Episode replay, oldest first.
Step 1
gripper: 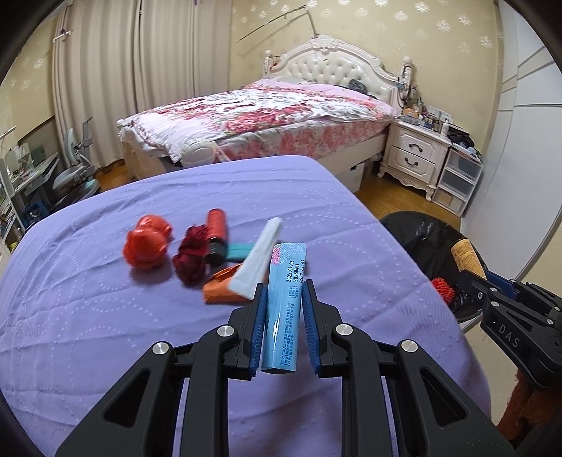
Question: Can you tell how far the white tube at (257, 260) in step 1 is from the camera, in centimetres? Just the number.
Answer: 17.9

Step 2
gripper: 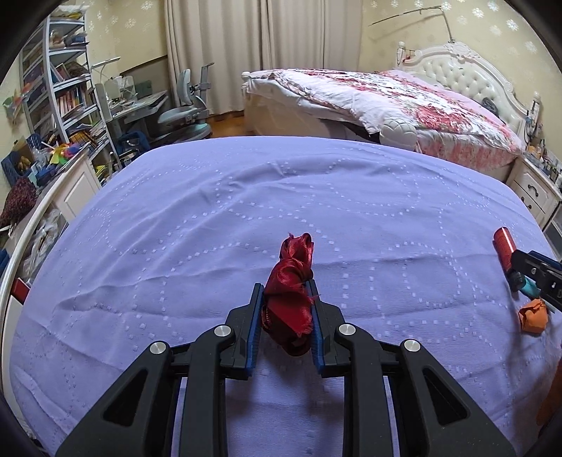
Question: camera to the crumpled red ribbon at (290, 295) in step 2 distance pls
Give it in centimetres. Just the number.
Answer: 10.1

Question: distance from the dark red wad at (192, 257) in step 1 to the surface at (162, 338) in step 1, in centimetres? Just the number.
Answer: 7.9

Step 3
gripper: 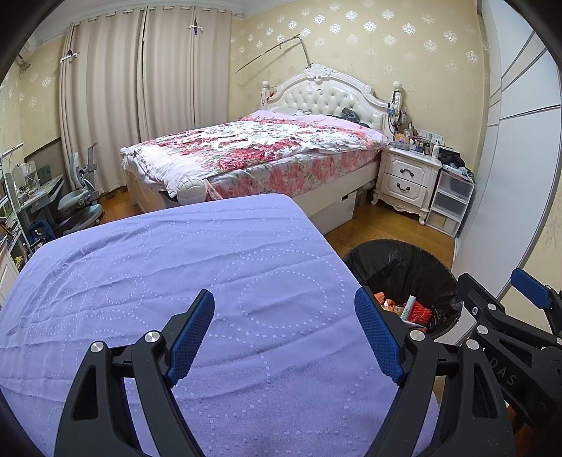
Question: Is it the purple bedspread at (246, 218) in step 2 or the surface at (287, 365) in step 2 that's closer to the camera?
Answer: surface at (287, 365) in step 2

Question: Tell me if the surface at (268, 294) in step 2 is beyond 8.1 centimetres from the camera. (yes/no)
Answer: Yes

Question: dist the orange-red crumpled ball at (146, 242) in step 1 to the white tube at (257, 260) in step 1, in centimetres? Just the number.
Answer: 11.1

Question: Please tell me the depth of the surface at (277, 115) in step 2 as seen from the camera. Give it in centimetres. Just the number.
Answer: 117.0

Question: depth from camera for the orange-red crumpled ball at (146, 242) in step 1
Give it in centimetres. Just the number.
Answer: 17.8

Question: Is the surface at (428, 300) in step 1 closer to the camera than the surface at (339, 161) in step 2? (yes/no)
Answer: Yes

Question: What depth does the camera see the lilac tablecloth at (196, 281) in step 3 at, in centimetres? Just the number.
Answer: 26.9

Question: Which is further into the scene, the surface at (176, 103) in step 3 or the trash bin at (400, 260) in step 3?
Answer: surface at (176, 103) in step 3

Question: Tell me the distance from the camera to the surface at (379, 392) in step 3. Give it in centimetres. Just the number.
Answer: 14.8

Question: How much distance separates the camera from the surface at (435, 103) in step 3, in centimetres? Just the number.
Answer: 137.1

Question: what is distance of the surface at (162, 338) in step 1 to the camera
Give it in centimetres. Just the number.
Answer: 14.5

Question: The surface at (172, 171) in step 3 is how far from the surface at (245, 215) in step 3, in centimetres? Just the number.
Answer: 43.5

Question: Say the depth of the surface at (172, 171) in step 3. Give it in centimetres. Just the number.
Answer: 65.5

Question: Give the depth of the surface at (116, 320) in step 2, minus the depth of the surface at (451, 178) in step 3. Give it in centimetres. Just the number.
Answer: -120.8

